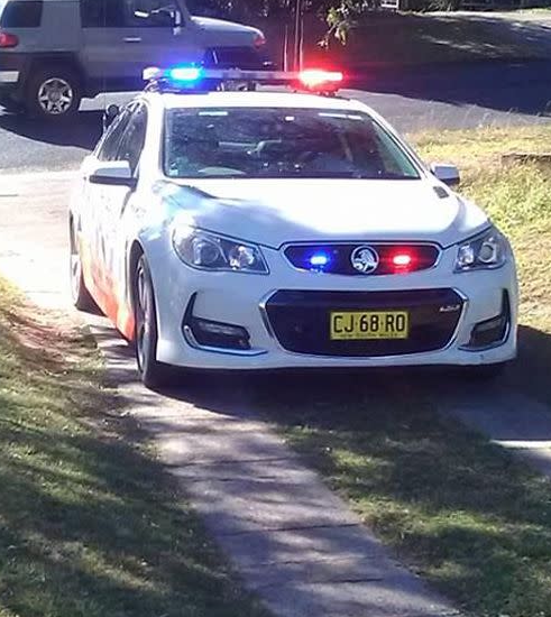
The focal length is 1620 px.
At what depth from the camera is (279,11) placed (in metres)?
28.6

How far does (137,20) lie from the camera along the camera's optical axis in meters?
22.6

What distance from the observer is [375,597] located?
5.10m

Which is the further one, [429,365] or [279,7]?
[279,7]

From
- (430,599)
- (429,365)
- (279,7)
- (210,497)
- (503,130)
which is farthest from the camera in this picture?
(279,7)

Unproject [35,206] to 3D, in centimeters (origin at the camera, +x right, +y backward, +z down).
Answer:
(-232, -1566, -98)

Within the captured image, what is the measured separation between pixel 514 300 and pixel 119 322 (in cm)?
219

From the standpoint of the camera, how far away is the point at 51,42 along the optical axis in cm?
2199

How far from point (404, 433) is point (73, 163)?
12.5 meters

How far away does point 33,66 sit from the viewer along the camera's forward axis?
2190 cm

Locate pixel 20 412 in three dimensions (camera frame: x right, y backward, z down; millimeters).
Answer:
(-1097, -6978, 447)

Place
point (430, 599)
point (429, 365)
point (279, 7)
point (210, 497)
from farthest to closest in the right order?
point (279, 7)
point (429, 365)
point (210, 497)
point (430, 599)

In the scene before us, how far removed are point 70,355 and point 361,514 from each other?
3.24 m

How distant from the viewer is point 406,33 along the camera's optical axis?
31910 millimetres

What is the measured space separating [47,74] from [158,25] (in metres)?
1.74

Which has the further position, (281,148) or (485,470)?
(281,148)

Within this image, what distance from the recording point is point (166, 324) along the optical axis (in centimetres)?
773

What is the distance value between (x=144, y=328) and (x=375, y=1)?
73.6 feet

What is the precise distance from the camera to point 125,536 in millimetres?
5444

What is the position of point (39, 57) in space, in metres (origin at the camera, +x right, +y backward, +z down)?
(-3.18, -21.88, -3.38)

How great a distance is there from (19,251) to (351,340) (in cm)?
594

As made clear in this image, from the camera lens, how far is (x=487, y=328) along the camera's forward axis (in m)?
7.84

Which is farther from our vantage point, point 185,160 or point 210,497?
point 185,160
